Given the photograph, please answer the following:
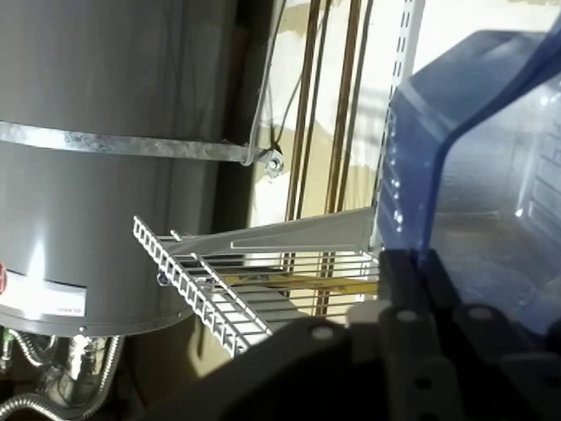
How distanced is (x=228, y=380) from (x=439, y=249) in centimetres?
9.3

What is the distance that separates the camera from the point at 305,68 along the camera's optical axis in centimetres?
105.3

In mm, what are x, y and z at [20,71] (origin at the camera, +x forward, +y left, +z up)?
(1039, 437, 234)

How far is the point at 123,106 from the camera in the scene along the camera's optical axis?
1.069m

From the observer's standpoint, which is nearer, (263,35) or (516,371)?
(516,371)

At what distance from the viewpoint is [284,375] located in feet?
0.345

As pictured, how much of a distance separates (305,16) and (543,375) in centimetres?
102.6

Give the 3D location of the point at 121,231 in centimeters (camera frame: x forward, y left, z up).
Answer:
(111.5, 28.8, -3.8)

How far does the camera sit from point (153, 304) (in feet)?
3.825

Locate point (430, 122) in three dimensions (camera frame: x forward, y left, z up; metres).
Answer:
(0.154, -0.038, 0.023)

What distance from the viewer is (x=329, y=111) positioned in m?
0.993

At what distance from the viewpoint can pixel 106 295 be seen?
1112 millimetres

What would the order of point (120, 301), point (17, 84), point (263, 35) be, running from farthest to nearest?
point (263, 35), point (120, 301), point (17, 84)

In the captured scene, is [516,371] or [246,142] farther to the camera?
[246,142]

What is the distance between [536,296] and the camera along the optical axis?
0.572ft

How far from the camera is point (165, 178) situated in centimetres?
115.2

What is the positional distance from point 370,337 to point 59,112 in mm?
1018

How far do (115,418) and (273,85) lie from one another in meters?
1.568

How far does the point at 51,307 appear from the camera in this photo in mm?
1099

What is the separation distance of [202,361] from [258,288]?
0.915 m

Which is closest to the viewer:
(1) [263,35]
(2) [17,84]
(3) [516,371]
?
(3) [516,371]

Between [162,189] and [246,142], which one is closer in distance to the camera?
[162,189]

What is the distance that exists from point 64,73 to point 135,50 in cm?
12.3
